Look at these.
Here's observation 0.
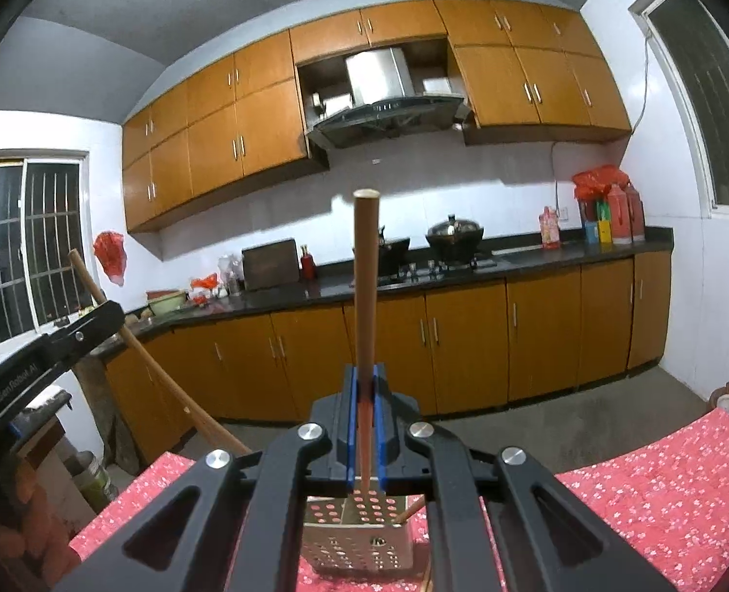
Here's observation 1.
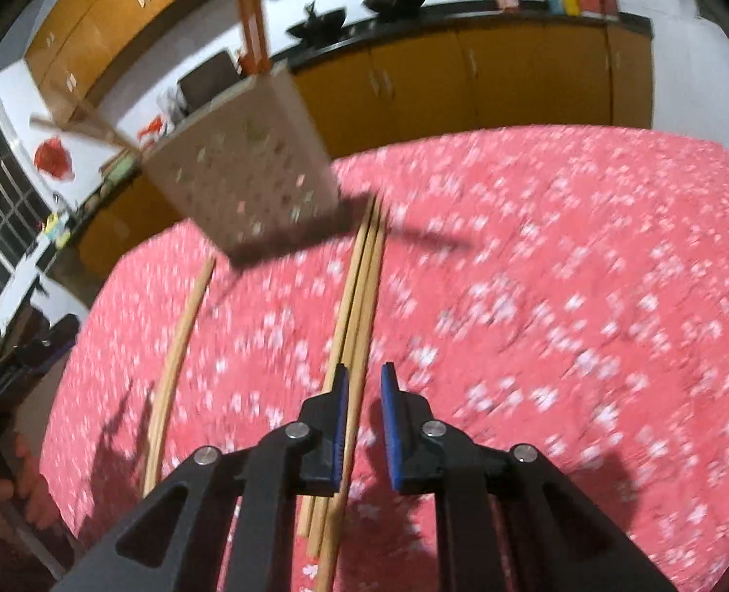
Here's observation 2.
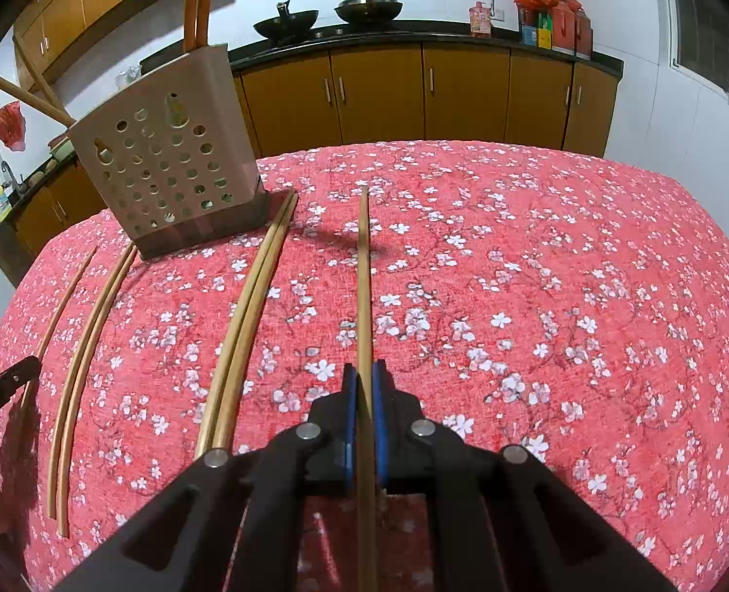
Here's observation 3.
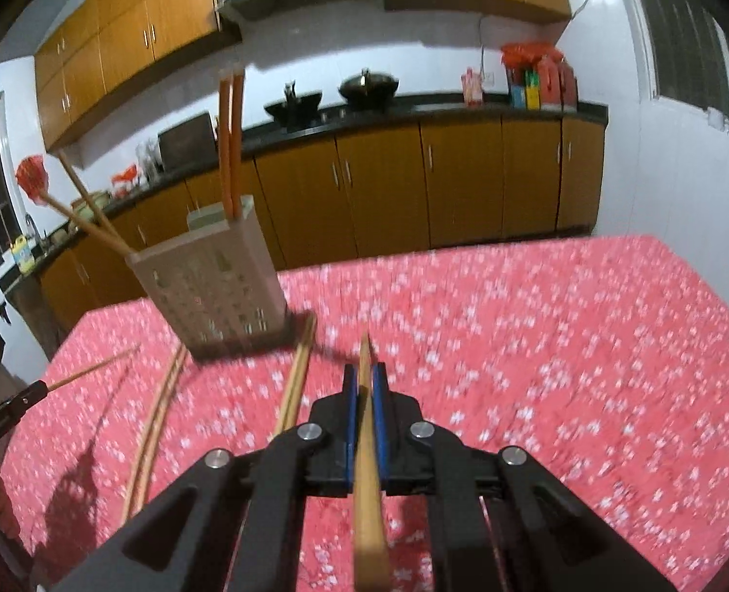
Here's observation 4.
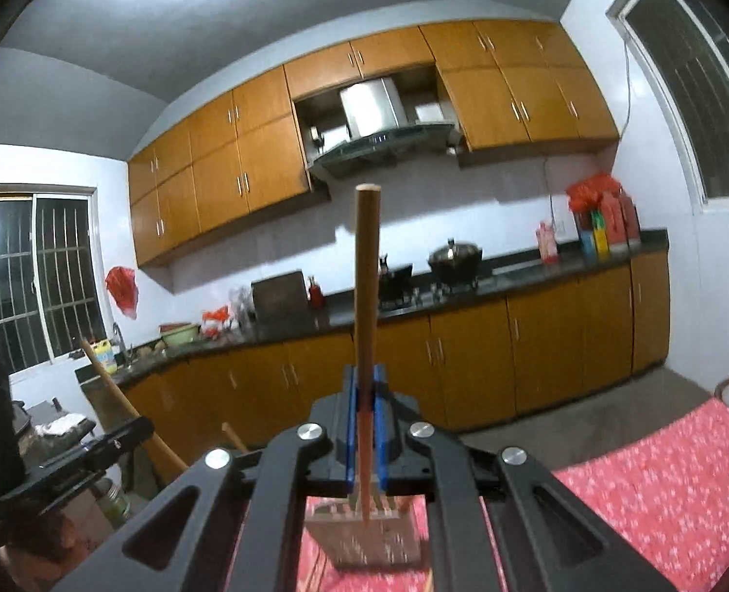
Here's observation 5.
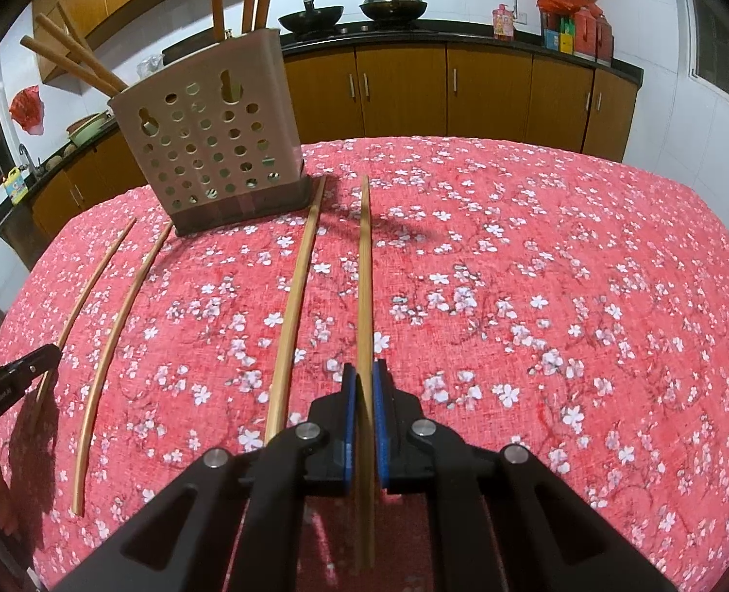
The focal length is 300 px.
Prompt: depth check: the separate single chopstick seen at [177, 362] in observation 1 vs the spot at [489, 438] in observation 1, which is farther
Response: separate single chopstick seen at [177, 362] in observation 1

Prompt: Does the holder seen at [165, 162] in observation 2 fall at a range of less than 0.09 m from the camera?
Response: No.

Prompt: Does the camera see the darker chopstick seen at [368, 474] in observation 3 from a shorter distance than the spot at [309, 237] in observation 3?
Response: Yes.

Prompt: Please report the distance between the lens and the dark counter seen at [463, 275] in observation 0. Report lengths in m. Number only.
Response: 1.29

